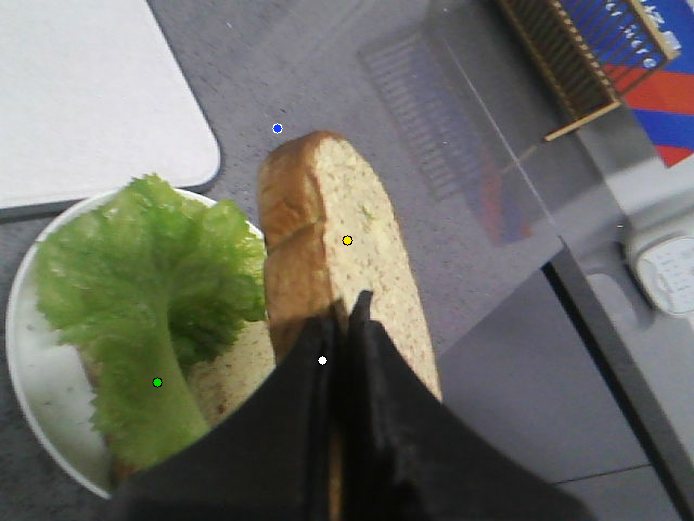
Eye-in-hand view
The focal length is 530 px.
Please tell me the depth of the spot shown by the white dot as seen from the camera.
Approx. 10.3 centimeters
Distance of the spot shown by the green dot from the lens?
Approx. 24.6 centimeters
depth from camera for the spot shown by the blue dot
Approx. 48.3 centimeters
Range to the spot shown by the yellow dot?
Approx. 14.4 centimeters
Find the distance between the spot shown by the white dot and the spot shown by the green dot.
Approx. 17.1 centimeters
